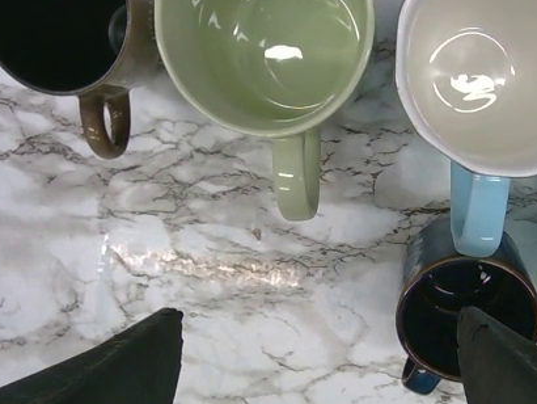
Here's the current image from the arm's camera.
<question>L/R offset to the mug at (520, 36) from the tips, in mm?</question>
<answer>91 mm to the right</answer>
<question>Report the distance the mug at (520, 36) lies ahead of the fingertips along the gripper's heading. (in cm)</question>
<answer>14.5 cm</answer>
